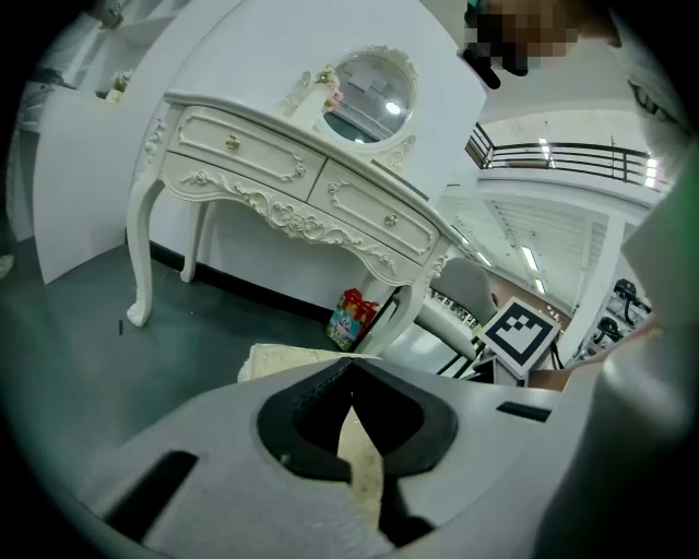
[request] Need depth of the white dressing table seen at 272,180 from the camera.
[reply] 12.7 inches.
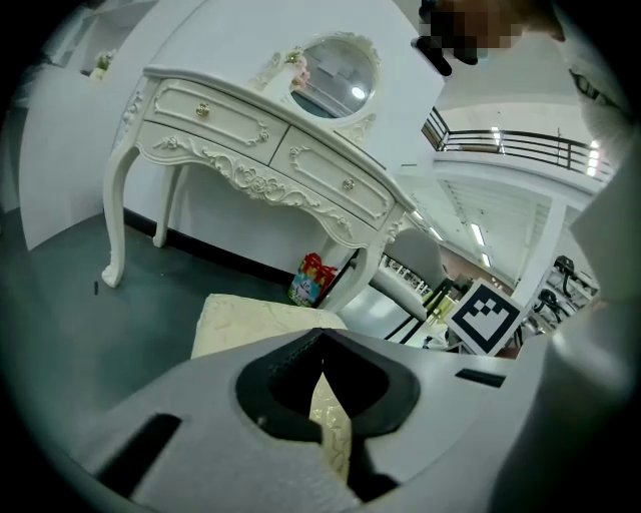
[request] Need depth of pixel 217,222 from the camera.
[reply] 28.6 inches.
